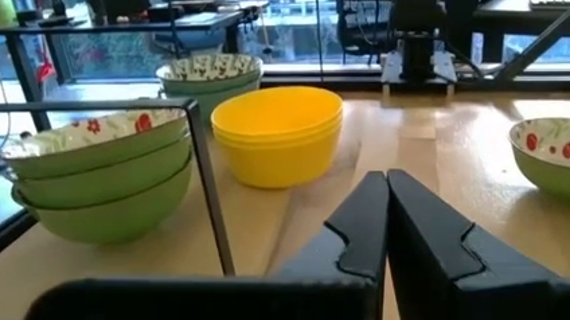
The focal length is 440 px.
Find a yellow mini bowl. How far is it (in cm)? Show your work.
Location: (276, 113)
Edge pixels: (211, 118), (340, 109)
Apparent span = √((340 - 211)² + (118 - 109)²) = 129 px
Actual span ≈ 11.8 cm
Depth = focal length · actual span / apparent span = 440 · 11.8 / 129 = 40.2 cm
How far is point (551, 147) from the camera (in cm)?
46.7
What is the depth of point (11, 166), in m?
0.26
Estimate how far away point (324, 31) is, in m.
3.16
